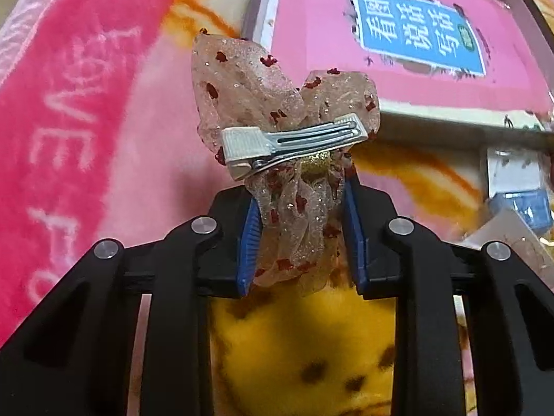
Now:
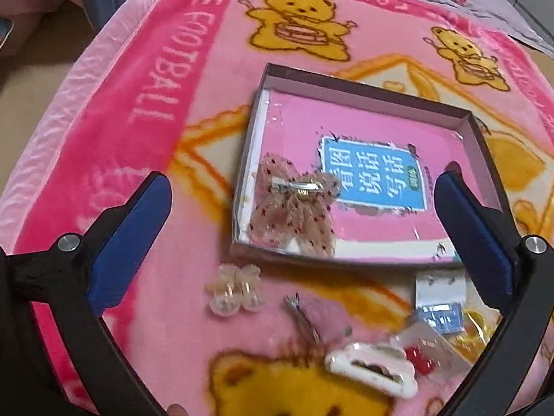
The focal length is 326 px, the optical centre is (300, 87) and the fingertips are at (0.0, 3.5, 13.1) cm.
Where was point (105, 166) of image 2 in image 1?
[87, 34]
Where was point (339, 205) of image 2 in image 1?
[383, 58]
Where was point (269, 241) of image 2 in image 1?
[293, 96]
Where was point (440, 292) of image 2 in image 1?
[515, 178]
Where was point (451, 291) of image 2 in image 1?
[525, 178]
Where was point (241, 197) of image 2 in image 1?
[254, 46]
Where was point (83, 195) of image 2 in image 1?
[58, 68]
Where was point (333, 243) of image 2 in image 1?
[379, 102]
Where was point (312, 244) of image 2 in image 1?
[351, 102]
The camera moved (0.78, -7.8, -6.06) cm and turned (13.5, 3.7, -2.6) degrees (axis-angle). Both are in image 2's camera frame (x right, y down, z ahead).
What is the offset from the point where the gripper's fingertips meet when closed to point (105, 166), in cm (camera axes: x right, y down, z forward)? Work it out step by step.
Match in image 1: (87, 34)
Lens distortion: too large to triangulate
Depth by eye ≈ 26.6 cm
Right of the camera ≈ -18.8 cm
Down from the camera ≈ 7.6 cm
Offset = (right, down, depth) - fingertips = (-18.8, 7.6, 26.6) - (0.0, 3.5, 13.1) = (-18.8, 4.1, 13.5) cm
Between the fingers? no
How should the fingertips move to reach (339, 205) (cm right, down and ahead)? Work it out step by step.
Match in image 1: (383, 58)
Lens distortion: too large to triangulate
Depth by eye ≈ 30.3 cm
Right of the camera ≈ 3.9 cm
Down from the camera ≈ 11.6 cm
Offset = (right, down, depth) - fingertips = (3.9, 11.6, 30.3) - (0.0, 3.5, 13.1) = (3.9, 8.1, 17.2) cm
Between the fingers? no
